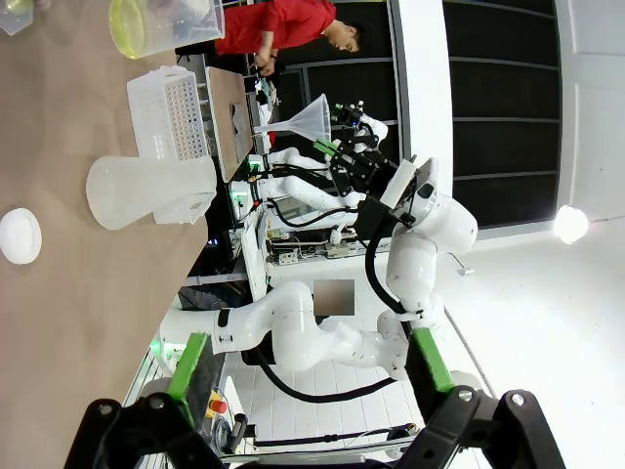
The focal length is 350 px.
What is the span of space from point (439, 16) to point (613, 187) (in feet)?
11.061

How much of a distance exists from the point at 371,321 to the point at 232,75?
2809 millimetres

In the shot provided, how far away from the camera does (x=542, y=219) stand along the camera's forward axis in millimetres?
5174

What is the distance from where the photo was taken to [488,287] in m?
3.973

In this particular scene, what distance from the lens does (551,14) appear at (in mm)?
3699

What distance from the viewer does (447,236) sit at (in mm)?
618

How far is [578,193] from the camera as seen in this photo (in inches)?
175.53

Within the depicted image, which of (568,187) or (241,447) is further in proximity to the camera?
(568,187)

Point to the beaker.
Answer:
(156,25)

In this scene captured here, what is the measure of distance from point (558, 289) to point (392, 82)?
3.511 meters

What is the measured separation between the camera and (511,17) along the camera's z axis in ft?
12.351

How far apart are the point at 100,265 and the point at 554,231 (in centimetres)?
643.1

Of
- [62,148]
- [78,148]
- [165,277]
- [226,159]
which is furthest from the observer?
[226,159]

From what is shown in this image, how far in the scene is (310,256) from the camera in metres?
5.059

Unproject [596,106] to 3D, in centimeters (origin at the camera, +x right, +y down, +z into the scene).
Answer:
(411.0, -193.6, 362.1)

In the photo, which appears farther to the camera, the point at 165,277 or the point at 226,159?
the point at 226,159

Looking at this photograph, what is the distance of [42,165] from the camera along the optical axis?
302 mm

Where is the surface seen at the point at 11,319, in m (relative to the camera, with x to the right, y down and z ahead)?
(-0.275, 0.072, 0.234)
